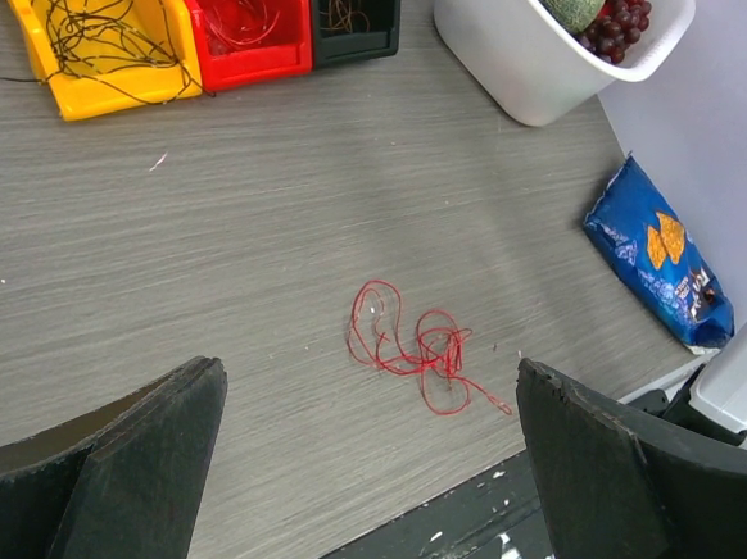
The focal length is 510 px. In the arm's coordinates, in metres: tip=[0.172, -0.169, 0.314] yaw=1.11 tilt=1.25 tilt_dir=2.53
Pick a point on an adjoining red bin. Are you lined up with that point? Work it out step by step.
Adjoining red bin: pixel (249, 41)
Spot straight below the gripper: (214, 445)
Error right in the image: about -0.015 m (measured in the arm's xy plane; from this camera angle, the point appears right of the landing spot)
Error up in the image: about 0.371 m
Image right, in the arm's axes = (cos(yaw), sin(yaw)) = (cos(1.11), sin(1.11)) = (0.445, 0.896)
Image up, in the arm's axes = (-sin(yaw), cos(yaw)) = (-0.896, 0.445)
Move = error right * image right + error up * image up = -0.015 * (0.445, 0.896) + 0.371 * (-0.896, 0.445) = (-0.339, 0.152) m
Goal = tip + move = (0.172, -0.169) + (-0.339, 0.152) = (-0.167, -0.017) m
Distance to move = sqrt((-0.339)^2 + 0.152^2) = 0.372 m
Lined up (within 0.02 m)? 0.372 >= 0.02, so no
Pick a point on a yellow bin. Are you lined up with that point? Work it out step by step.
Yellow bin: pixel (107, 57)
Spot straight below the gripper: (214, 445)
Error right in the image: about -0.131 m
Error up in the image: about 0.327 m
Image right, in the arm's axes = (cos(yaw), sin(yaw)) = (cos(1.11), sin(1.11)) = (0.445, 0.896)
Image up, in the arm's axes = (-sin(yaw), cos(yaw)) = (-0.896, 0.445)
Move = error right * image right + error up * image up = -0.131 * (0.445, 0.896) + 0.327 * (-0.896, 0.445) = (-0.351, 0.028) m
Goal = tip + move = (0.172, -0.169) + (-0.351, 0.028) = (-0.179, -0.141) m
Distance to move = sqrt((-0.351)^2 + 0.028^2) = 0.352 m
Lined up (within 0.02 m)? 0.352 >= 0.02, so no
